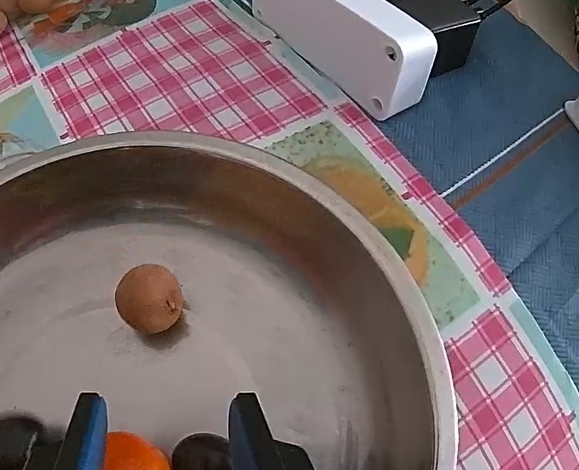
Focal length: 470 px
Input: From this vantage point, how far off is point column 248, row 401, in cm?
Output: 11.0 centimeters
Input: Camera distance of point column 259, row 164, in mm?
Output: 170 millimeters
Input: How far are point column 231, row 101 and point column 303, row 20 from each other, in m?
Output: 0.061 meters
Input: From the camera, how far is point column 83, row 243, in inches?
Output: 7.2 inches
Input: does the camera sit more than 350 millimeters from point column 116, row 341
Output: No
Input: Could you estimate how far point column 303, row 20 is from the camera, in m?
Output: 0.233 meters
